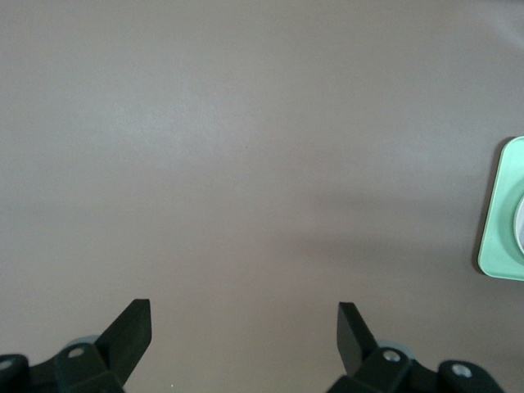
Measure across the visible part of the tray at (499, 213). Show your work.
Real size ≈ 23.2 cm
Edge pixels: (500, 155), (500, 277)
Size in pixels = 277 − 155 = 122 px
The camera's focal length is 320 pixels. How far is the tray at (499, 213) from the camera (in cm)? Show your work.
Distance from the camera = focal length × real size ÷ size in pixels = 320 × 23.2 ÷ 122 = 60.9 cm
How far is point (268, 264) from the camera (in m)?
0.613
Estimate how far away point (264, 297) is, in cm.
62.1
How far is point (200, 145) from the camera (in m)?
0.587
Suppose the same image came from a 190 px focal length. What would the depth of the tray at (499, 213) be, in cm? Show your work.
Distance from the camera = focal length × real size ÷ size in pixels = 190 × 23.2 ÷ 122 = 36.1 cm
